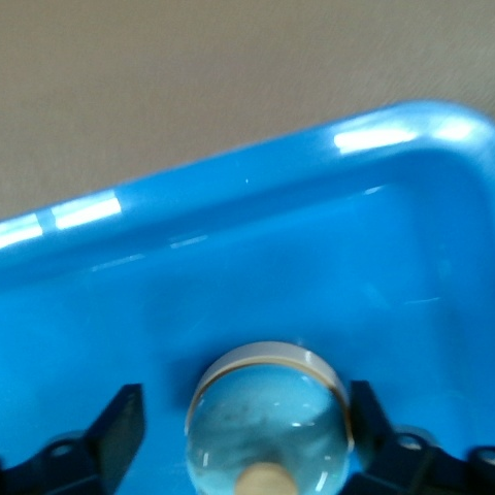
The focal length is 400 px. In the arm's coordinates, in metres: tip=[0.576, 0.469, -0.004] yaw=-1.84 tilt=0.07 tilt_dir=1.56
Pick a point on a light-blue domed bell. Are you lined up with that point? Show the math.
Light-blue domed bell: pixel (268, 423)
Spot straight below the gripper: (246, 394)
Error right in the image ≈ 0.012 m
Error up in the image ≈ 0.014 m, after correcting for the viewing angle (in raw pixels, the point is below the landing spot)
Image right, in the arm's axes = (cos(yaw), sin(yaw)) = (cos(-1.84), sin(-1.84)) = (-0.266, -0.964)
Image up, in the arm's axes = (-sin(yaw), cos(yaw)) = (0.964, -0.266)
Move = error right × image right + error up × image up = 0.012 × (-0.266, -0.964) + 0.014 × (0.964, -0.266) = (0.010, -0.015) m
New position = tip + move = (0.576, 0.469) + (0.010, -0.015) = (0.586, 0.454) m
Distance to move = √(0.010² + (-0.015)²) = 0.018 m
Lined up (within 0.02 m)? 0.018 < 0.02, so yes
